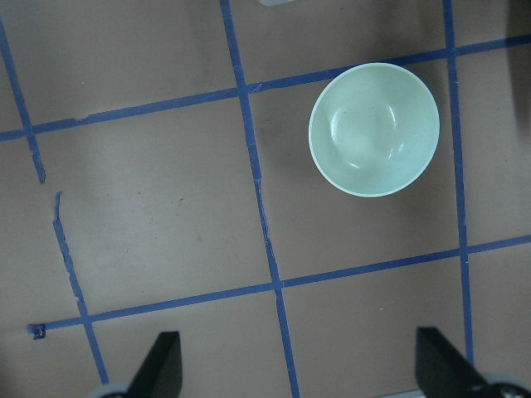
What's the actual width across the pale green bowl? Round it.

Approx. 13 cm.

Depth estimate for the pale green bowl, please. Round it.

Approx. 45 cm.

